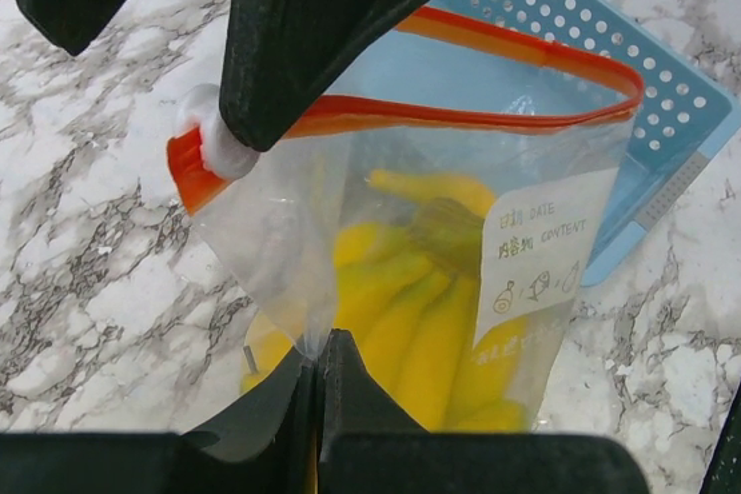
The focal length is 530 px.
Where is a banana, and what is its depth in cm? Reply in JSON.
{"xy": [429, 369], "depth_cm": 28.5}
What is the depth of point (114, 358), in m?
0.315
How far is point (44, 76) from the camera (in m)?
0.391
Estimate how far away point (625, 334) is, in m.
0.365
